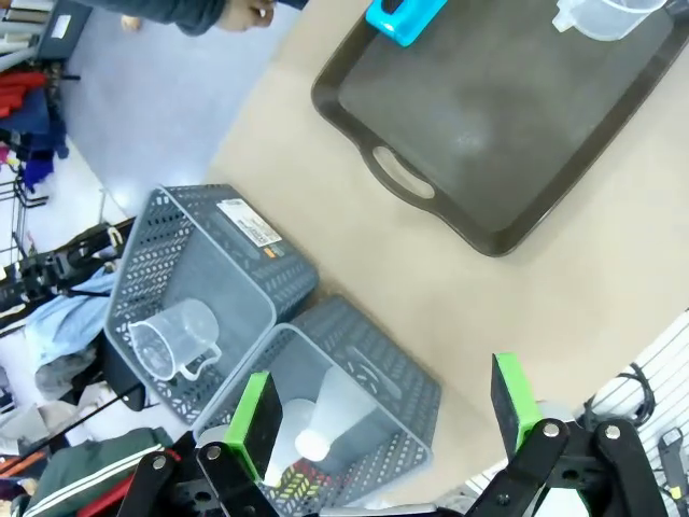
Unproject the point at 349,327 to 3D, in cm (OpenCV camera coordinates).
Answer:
(0.3, 7.5, 45.8)

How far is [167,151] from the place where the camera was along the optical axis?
5.649ft

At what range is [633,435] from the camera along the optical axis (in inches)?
3.01

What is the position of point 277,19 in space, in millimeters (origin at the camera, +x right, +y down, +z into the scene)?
(-279, -982, 1341)

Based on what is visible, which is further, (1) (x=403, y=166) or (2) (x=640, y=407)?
(2) (x=640, y=407)

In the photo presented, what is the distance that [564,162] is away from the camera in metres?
0.358

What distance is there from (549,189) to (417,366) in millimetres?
272

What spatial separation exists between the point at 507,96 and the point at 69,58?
2860mm

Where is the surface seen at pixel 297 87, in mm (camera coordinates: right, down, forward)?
(-61, -221, 453)

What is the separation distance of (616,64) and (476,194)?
22.2 centimetres

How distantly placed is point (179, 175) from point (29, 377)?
232.5 centimetres

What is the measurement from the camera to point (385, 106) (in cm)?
41.6

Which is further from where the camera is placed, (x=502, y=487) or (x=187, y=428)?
(x=187, y=428)

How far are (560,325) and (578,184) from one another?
16.4 centimetres

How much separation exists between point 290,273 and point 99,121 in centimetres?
217.9

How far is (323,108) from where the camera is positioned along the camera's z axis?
1.388ft

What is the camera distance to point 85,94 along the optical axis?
6.234 ft

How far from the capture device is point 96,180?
2016 mm

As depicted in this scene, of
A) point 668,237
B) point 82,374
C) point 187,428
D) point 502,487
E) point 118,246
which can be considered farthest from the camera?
point 82,374

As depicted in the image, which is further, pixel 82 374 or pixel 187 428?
pixel 82 374

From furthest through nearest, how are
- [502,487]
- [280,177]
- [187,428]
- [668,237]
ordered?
[187,428]
[280,177]
[668,237]
[502,487]

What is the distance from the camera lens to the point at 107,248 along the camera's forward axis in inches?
44.59

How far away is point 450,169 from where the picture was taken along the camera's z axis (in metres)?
0.409
